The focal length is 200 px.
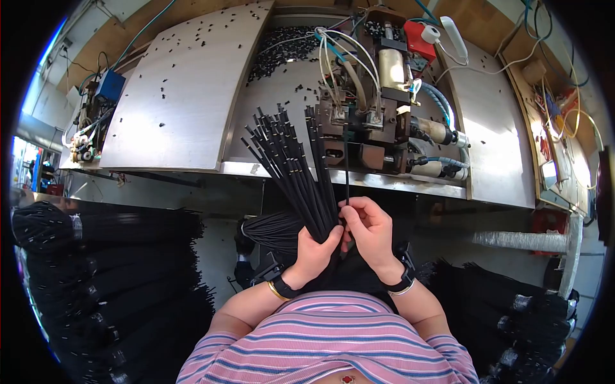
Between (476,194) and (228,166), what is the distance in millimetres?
517

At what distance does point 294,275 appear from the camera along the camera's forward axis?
0.322 m

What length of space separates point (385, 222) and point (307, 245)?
0.424 ft

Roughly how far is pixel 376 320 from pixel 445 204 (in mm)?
895

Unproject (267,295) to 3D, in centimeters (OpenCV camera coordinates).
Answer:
(-8.9, 19.6, 34.5)

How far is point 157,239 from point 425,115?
0.897m

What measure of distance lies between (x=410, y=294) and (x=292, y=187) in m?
0.285

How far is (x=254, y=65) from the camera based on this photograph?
1.506 feet

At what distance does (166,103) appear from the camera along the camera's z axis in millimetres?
346

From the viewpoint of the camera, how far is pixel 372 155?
0.275m

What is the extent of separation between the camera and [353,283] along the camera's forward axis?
0.447 m

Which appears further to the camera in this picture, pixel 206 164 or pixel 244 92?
pixel 244 92

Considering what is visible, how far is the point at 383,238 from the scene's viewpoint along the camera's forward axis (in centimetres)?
27.6

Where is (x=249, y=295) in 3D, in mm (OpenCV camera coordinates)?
(-126, 197, 340)

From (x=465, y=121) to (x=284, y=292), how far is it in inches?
21.43

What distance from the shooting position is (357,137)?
0.352m

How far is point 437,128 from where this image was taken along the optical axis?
0.263 meters

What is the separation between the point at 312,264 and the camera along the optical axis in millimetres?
307

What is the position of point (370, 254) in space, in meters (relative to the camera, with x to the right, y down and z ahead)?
(0.090, 0.090, 0.283)
